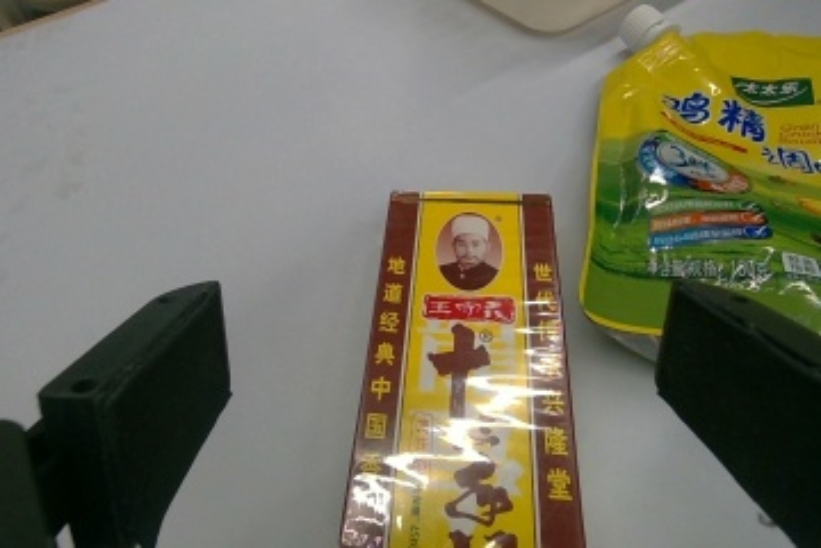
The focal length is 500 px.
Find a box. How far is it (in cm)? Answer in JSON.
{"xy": [464, 482], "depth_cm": 12.4}
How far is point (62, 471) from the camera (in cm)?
6.1
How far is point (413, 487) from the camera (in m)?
0.124
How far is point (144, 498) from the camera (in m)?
0.068
